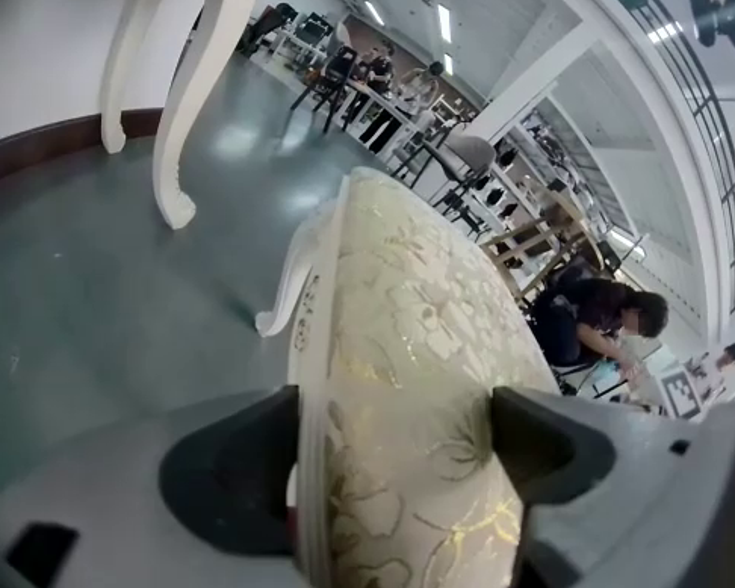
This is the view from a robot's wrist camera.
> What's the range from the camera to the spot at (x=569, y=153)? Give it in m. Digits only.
1.64
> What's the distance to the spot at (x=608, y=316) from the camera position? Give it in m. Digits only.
0.79
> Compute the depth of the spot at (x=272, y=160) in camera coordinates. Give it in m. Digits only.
0.94
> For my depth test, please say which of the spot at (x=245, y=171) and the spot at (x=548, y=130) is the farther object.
spot at (x=548, y=130)
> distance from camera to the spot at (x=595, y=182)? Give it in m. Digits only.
1.58
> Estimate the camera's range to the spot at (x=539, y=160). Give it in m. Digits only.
1.65
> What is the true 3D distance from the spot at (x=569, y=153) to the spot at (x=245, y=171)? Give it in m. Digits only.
3.02
